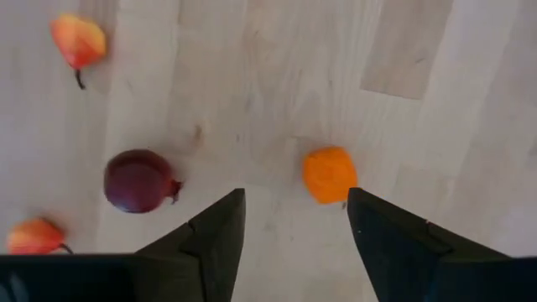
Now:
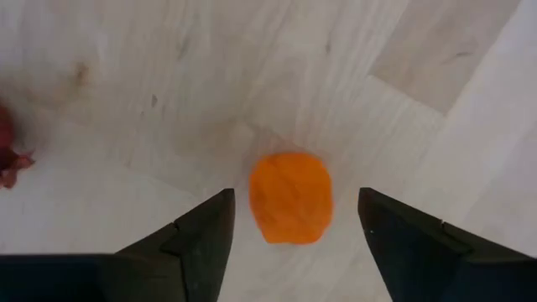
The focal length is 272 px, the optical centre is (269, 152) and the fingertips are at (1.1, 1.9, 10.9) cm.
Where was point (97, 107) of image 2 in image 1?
[210, 148]
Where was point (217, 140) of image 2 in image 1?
[277, 151]
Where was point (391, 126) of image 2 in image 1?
[384, 119]
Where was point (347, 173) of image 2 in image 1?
[363, 155]
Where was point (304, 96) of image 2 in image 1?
[323, 114]
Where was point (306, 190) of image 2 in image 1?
[336, 168]
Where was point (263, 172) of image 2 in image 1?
[307, 163]
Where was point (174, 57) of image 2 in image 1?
[244, 110]
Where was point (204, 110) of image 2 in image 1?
[266, 135]
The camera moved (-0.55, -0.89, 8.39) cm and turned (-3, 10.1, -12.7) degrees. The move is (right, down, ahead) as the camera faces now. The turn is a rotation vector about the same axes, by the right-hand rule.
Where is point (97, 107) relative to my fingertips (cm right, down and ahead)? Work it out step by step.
Same point in image 1: (210, 148)
Lens distortion: small
Without the rotation = (210, 148) rotated by (3, -10.1, 12.7) degrees = (161, 114)
Disparity in x = 161 − 97 = 64 px
Pixels from centre = 161 − 269 = -108 px
Depth = (focal length × move right − pixels from centre × move ahead) ÷ disparity = (272 × (-0.55) − (-108) × 8.39) ÷ 64 = (-149.6 − (-906.12)) ÷ 64 = 756.52 ÷ 64 = 11.8 cm
Right of the camera = (x − centre x) × depth ÷ focal length = (97 − 269) × 11.8 ÷ 272 = -7.5 cm
Down from the camera = (y − centre y) × depth ÷ focal length = (107 − 152) × 11.8 ÷ 272 = -2.0 cm
From the fingertips = (right, down, depth) − fingertips = (-7.5, -2.0, 11.8) − (1.1, 1.9, 10.9) = (-8.6, -3.9, 0.9) cm
Between the fingers? no
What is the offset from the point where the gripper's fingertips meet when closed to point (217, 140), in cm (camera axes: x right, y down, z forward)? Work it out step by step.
Same point in image 1: (277, 151)
Lens distortion: small
Without the rotation = (277, 151) rotated by (3, -10.1, 12.7) degrees = (231, 133)
Disparity in x = 231 − 217 = 14 px
Pixels from centre = 231 − 269 = -38 px
Depth = (focal length × move right − pixels from centre × move ahead) ÷ disparity = (272 × (-0.55) − (-38) × 8.39) ÷ 14 = (-149.6 − (-318.82)) ÷ 14 = 169.22 ÷ 14 = 12.1 cm
Right of the camera = (x − centre x) × depth ÷ focal length = (217 − 269) × 12.1 ÷ 272 = -2.3 cm
Down from the camera = (y − centre y) × depth ÷ focal length = (140 − 152) × 12.1 ÷ 272 = -0.5 cm
From the fingertips = (right, down, depth) − fingertips = (-2.3, -0.5, 12.1) − (1.1, 1.9, 10.9) = (-3.4, -2.4, 1.2) cm
Between the fingers? no
